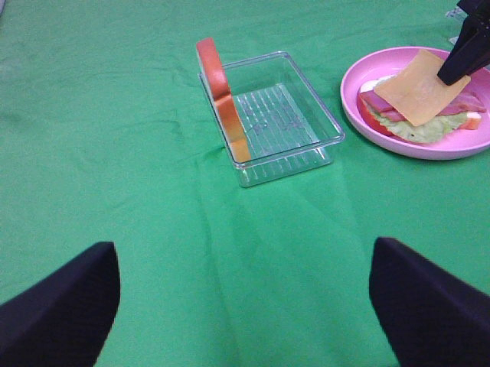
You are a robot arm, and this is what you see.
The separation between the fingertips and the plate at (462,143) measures 44 cm.
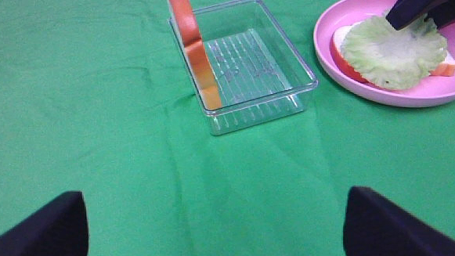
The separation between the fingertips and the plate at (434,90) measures 44 cm.
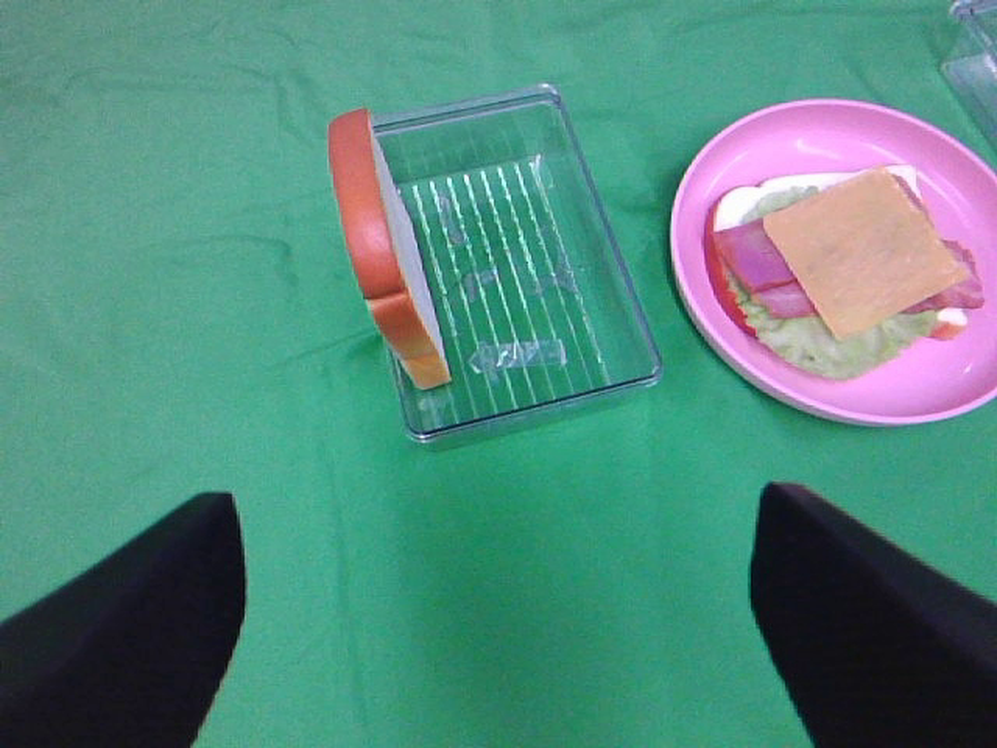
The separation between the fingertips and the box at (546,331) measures 33 cm.
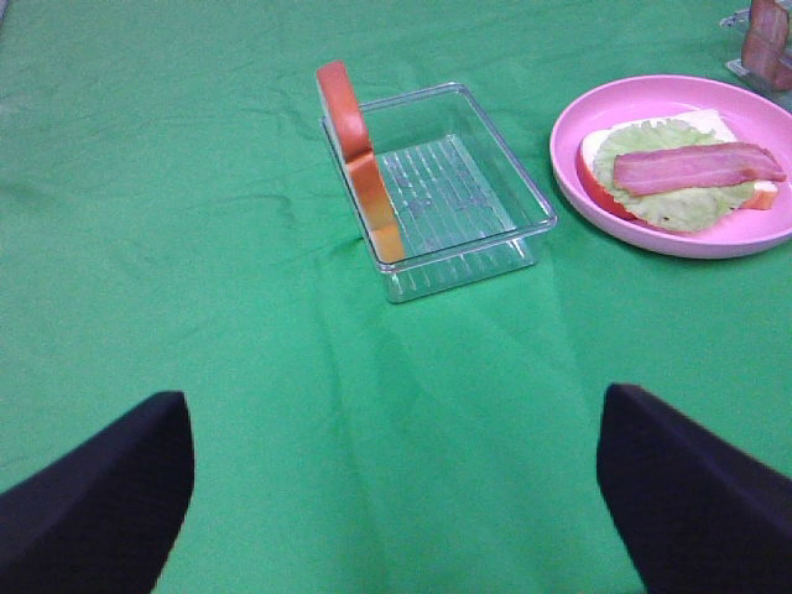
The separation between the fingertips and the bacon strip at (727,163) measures 45 cm.
